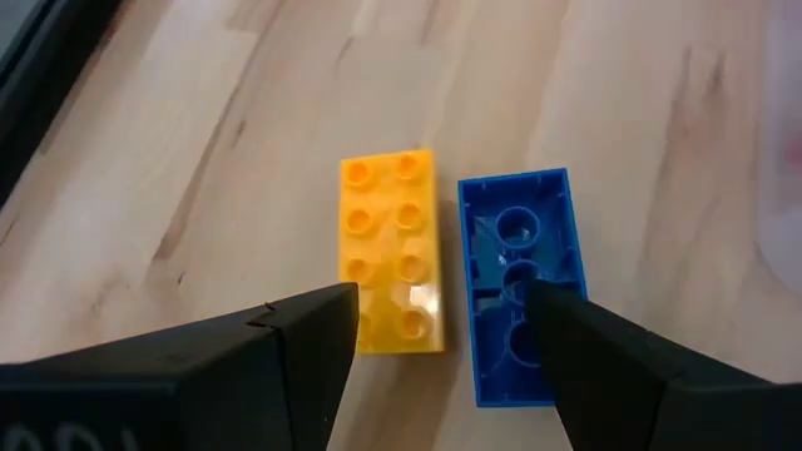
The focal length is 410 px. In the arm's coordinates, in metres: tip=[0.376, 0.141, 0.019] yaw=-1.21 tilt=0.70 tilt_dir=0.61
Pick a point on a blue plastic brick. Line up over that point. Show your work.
Blue plastic brick: at (516, 287)
Spot straight below the gripper: (446, 304)
Error right in the picture: about 0.020 m
Error up in the picture: about 0.004 m
Picture right, in the arm's axes = (cos(yaw), sin(yaw)) = (cos(-1.21), sin(-1.21)) = (0.353, -0.936)
Picture up, in the arm's axes = (-sin(yaw), cos(yaw)) = (0.936, 0.353)
Move = error right * picture right + error up * picture up = 0.020 * (0.353, -0.936) + 0.004 * (0.936, 0.353) = (0.011, -0.017) m
Target = tip + move = (0.376, 0.141) + (0.011, -0.017) = (0.387, 0.124) m
Distance to move = sqrt(0.011^2 + (-0.017)^2) = 0.02025 m
Lined up to begin with (within 0.02 m)? 0.02025 >= 0.02, so no
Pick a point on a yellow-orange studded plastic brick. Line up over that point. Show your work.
Yellow-orange studded plastic brick: at (391, 251)
Spot straight below the gripper: (446, 304)
Error right in the picture: about -0.016 m
Error up in the picture: about 0.017 m
Picture right, in the arm's axes = (cos(yaw), sin(yaw)) = (cos(-1.21), sin(-1.21)) = (0.353, -0.936)
Picture up, in the arm's axes = (-sin(yaw), cos(yaw)) = (0.936, 0.353)
Move = error right * picture right + error up * picture up = -0.016 * (0.353, -0.936) + 0.017 * (0.936, 0.353) = (0.010, 0.021) m
Target = tip + move = (0.376, 0.141) + (0.010, 0.021) = (0.386, 0.162) m
Distance to move = sqrt(0.010^2 + 0.021^2) = 0.023 m
Lined up to begin with (within 0.02 m)? 0.023 >= 0.02, so no
